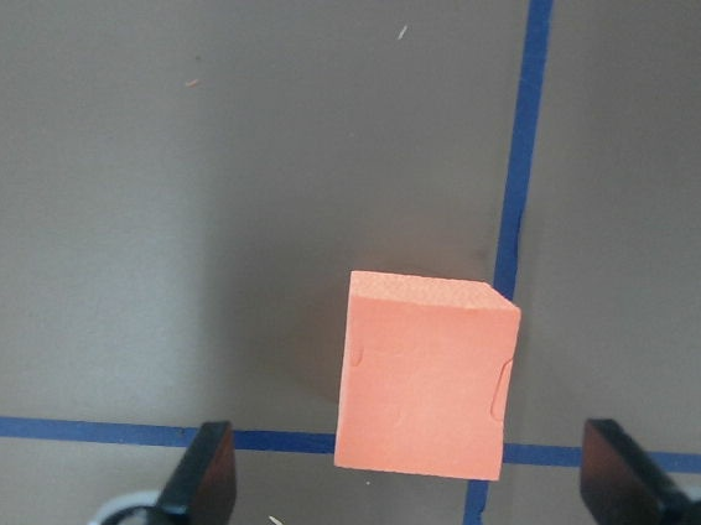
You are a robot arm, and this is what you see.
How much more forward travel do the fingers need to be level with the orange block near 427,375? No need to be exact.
Still 4 centimeters.
